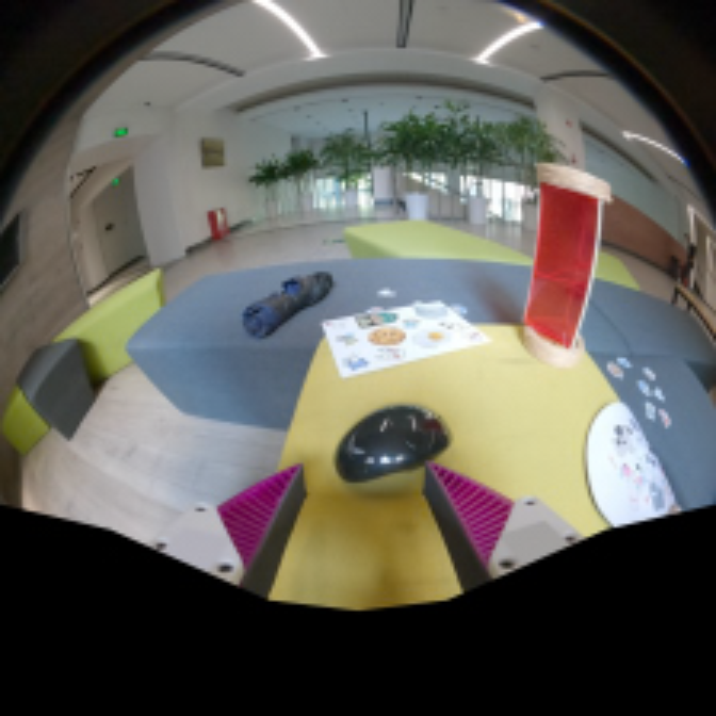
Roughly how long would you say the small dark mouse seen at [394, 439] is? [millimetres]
91

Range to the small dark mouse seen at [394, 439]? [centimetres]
21.2

